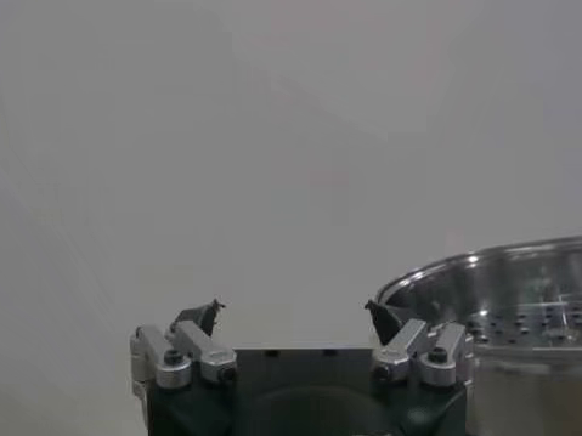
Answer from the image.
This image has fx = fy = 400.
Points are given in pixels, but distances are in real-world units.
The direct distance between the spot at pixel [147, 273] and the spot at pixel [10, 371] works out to 26 centimetres.
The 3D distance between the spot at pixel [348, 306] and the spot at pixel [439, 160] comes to 27 centimetres.
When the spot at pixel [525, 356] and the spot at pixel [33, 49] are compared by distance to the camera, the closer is the spot at pixel [525, 356].
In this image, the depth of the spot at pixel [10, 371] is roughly 59 centimetres.
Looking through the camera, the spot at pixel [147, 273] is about 61 centimetres away.
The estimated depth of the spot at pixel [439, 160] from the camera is 64 centimetres.
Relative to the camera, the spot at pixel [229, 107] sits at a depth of 60 centimetres.
